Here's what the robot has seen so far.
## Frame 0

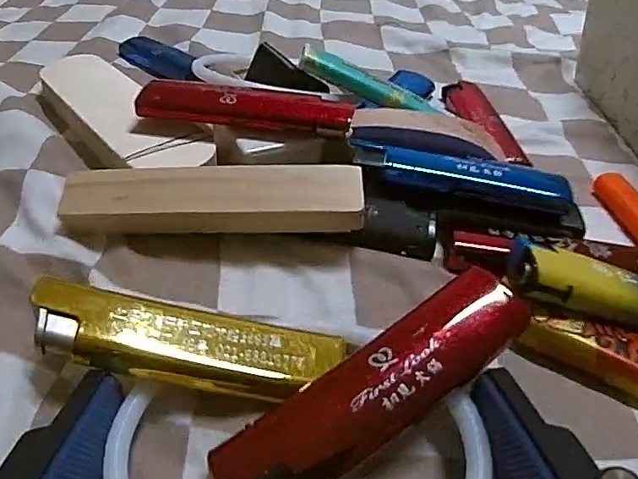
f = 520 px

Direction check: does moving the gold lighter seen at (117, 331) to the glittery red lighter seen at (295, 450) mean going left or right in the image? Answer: right
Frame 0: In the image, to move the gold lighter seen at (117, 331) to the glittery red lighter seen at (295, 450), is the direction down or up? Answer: down
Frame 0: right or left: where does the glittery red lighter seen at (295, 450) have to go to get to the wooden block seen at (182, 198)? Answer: left
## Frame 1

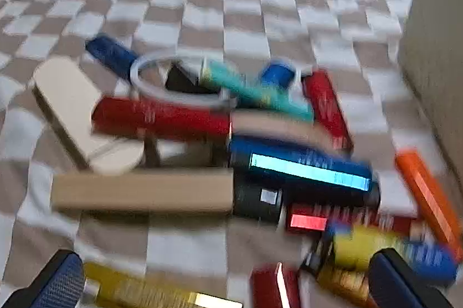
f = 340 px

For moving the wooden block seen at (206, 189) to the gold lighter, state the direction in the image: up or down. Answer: down
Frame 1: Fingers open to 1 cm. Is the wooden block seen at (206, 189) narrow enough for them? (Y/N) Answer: N
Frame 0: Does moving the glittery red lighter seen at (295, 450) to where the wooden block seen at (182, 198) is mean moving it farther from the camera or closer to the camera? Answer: farther
